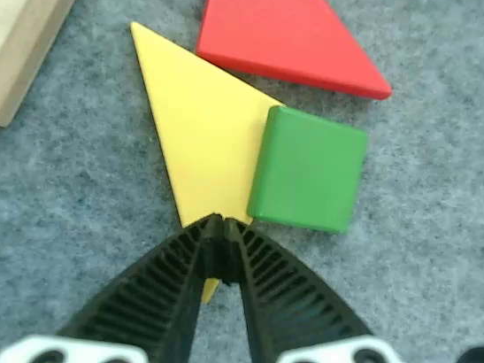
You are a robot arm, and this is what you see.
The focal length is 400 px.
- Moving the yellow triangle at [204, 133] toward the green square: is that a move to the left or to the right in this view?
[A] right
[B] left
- [A] right
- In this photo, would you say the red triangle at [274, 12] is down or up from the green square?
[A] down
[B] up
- [B] up
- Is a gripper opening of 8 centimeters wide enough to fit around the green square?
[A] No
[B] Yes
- [B] Yes
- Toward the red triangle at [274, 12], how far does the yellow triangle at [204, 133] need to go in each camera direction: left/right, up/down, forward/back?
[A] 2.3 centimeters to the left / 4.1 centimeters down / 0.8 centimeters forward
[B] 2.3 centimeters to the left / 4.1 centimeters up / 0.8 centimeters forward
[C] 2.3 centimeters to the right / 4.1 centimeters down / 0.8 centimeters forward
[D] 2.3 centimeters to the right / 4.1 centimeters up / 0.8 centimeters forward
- [D] 2.3 centimeters to the right / 4.1 centimeters up / 0.8 centimeters forward
